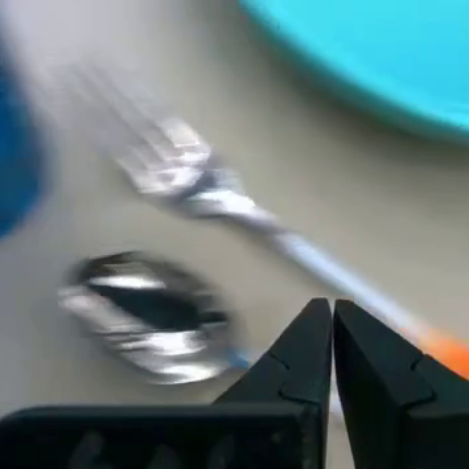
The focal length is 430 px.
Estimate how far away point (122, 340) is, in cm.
12.9
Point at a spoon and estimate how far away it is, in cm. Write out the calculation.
Pixel: (144, 317)
Endpoints: (81, 263), (231, 367)
Size in pixels = √((231 - 81)² + (367 - 263)²) = 183 px
Physical size ≈ 5.7 cm
Depth = focal length × physical size / size in pixels = 430 × 5.7 / 183 = 13.4 cm
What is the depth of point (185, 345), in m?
0.132
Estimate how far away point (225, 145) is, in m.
0.157
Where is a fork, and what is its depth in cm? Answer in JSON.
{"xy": [225, 205], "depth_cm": 14.9}
